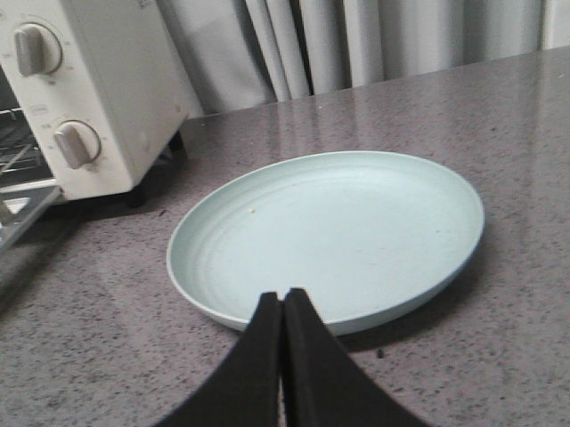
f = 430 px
Prompt: checking depth order, the pale green round plate @ (338,232) or pixel (282,27) nearer the camera?
(a) the pale green round plate @ (338,232) (b) pixel (282,27)
Response: a

Prompt: How far away does pixel (167,139) sit from the point where this was shot?
(a) 85 centimeters (b) 279 centimeters (c) 154 centimeters (d) 47 centimeters
Response: d

Prompt: Is distance camera to pixel (330,403) smaller than 3.3 centimeters?
(a) No (b) Yes
Response: a

Prompt: Measure the straight-line distance from the pale green round plate @ (338,232) to pixel (167,139).
(a) 84 centimeters (b) 46 centimeters (c) 13 centimeters (d) 25 centimeters
Response: d

Prompt: How much farther off is pixel (378,43) than pixel (244,378)?
(a) 77 centimeters (b) 107 centimeters (c) 55 centimeters (d) 150 centimeters
Response: c

Prompt: Let me check the distance from pixel (297,294) to pixel (134,349).
(a) 10 centimeters (b) 29 centimeters (c) 49 centimeters (d) 17 centimeters
Response: d

Prompt: How far away does pixel (134,349) sit from the point where this was shot?
(a) 13 centimeters (b) 47 centimeters (c) 90 centimeters (d) 25 centimeters
Response: d

